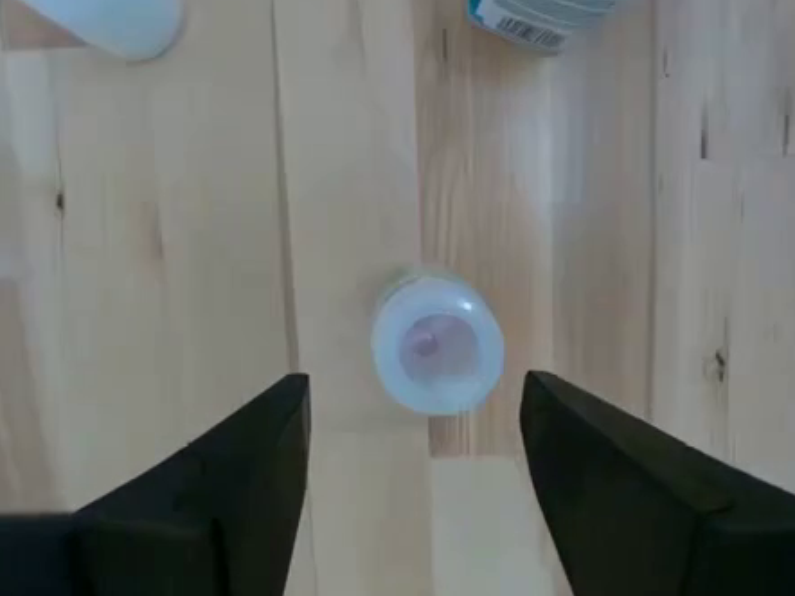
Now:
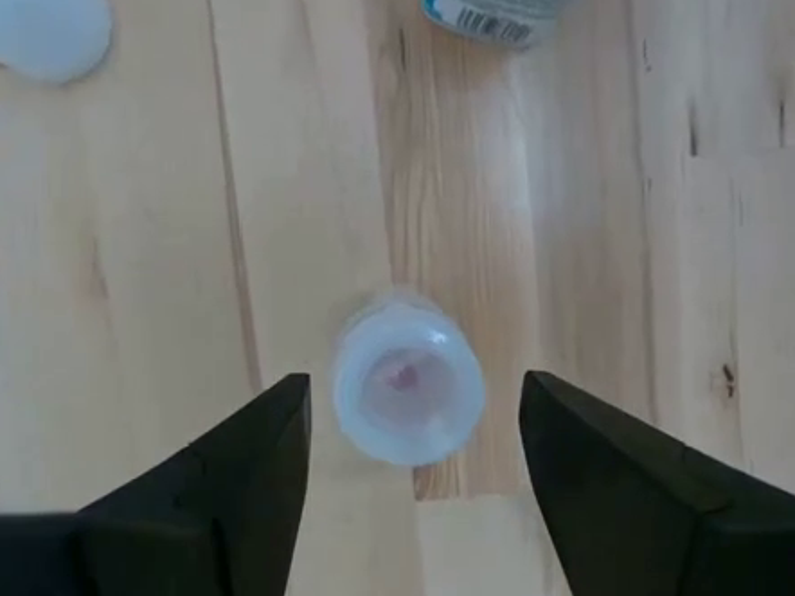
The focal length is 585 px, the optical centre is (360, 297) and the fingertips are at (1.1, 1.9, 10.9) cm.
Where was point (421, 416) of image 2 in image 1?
[446, 376]
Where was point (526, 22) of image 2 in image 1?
[559, 32]
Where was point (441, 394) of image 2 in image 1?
[466, 355]
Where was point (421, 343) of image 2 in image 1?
[452, 310]
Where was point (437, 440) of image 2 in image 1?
[457, 395]
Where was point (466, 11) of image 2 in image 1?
[506, 18]
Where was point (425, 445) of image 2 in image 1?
[446, 399]
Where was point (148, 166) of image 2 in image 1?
[207, 143]
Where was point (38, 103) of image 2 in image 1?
[111, 79]
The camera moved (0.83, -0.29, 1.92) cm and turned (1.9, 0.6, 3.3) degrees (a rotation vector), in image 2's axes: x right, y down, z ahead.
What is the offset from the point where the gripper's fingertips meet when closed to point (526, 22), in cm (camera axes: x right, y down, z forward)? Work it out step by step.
In image 1: (559, 32)
Lens distortion: small
Corrected for the turn = (559, 32) rotated by (-1.9, -0.6, -3.3) degrees = (535, 45)
Shift in y = 45 - 22 = 23 px
Pixels from centre = 45 - 297 = -252 px
Depth = (focal length * move down - pixels from centre * move ahead) / shift = (585 * (-0.29) - (-252) * 1.92) / 23 = (-169.65 - (-483.84)) / 23 = 314.19 / 23 = 13.7 cm
Right of the camera = (x - centre x) * depth / focal length = (526 - 360) * 13.7 / 585 = 3.9 cm
Down from the camera = (y - centre y) * depth / focal length = (22 - 297) * 13.7 / 585 = -6.4 cm
Offset = (right, down, depth) - fingertips = (3.9, -6.4, 13.7) - (1.1, 1.9, 10.9) = (2.8, -8.3, 2.8) cm
Between the fingers? no
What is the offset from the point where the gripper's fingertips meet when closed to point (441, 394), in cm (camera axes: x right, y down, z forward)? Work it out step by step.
In image 1: (466, 355)
Lens distortion: small
Corrected for the turn = (466, 355) rotated by (-1.9, -0.6, -3.3) degrees = (464, 368)
Shift in y = 368 - 394 = -26 px
Pixels from centre = 368 - 297 = 71 px
Depth = (focal length * move down - pixels from centre * move ahead) / shift = (585 * (-0.29) - 71 * 1.92) / (-26) = (-169.65 - 136.32) / (-26) = -305.97 / (-26) = 11.8 cm
Right of the camera = (x - centre x) * depth / focal length = (441 - 360) * 11.8 / 585 = 1.6 cm
Down from the camera = (y - centre y) * depth / focal length = (394 - 297) * 11.8 / 585 = 2.0 cm
Offset = (right, down, depth) - fingertips = (1.6, 2.0, 11.8) - (1.1, 1.9, 10.9) = (0.5, 0.1, 0.9) cm
Between the fingers? maybe
